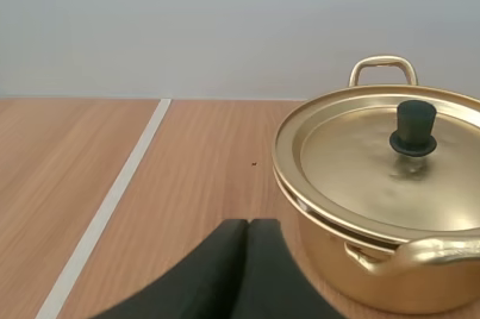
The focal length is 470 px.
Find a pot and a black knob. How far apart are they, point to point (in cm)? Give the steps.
Pot: at (419, 188), depth ≈ 24.6 cm
Black knob: at (412, 141), depth ≈ 26.9 cm
Offset across the image ≈ 2.4 cm
Depth offset = 26.9 - 24.6 = 2.3 cm
Distance = √(offset across the image² + depth offset²) = √(2.4² + 2.3²) = 3.3 cm
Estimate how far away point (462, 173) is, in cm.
25.8
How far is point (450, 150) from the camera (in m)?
0.28
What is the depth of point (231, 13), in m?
0.45
